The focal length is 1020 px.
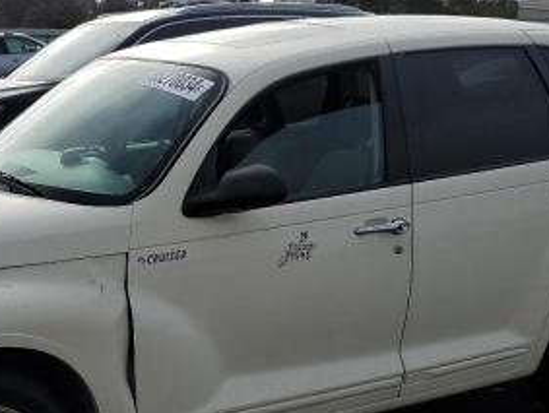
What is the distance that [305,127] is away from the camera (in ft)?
12.6

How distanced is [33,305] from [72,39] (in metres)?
6.44

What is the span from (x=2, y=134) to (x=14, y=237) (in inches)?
46.1

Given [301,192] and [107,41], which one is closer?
[301,192]

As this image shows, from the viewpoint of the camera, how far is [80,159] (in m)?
3.77

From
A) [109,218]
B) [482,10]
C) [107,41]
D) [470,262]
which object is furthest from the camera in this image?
[482,10]

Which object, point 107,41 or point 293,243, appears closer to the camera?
point 293,243

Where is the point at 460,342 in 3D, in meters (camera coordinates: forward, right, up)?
(4.17, 0.74, -0.55)

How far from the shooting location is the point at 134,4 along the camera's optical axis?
73317 mm

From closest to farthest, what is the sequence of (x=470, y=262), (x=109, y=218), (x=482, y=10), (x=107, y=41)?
1. (x=109, y=218)
2. (x=470, y=262)
3. (x=107, y=41)
4. (x=482, y=10)

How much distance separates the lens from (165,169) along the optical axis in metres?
3.51

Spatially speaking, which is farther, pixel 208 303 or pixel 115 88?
pixel 115 88

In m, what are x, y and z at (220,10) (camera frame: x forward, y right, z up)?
(9.39, -0.50, 1.77)

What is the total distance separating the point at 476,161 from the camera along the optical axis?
4179 millimetres

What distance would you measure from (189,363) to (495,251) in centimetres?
142

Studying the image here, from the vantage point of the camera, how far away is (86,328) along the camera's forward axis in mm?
3218

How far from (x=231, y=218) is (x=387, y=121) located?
83 cm

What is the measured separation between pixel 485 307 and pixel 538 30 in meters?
1.28

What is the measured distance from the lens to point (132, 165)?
3.60m

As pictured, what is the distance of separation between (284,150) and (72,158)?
790mm

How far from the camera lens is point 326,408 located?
3.80 meters

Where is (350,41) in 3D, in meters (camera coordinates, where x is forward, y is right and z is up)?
(4.06, 0.29, 0.63)

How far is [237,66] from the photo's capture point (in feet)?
12.5
